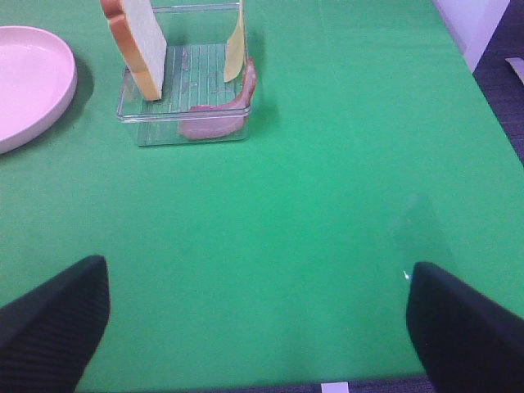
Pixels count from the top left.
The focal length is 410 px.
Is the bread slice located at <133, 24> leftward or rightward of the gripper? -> left
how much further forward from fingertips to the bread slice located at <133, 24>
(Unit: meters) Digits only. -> 0.344
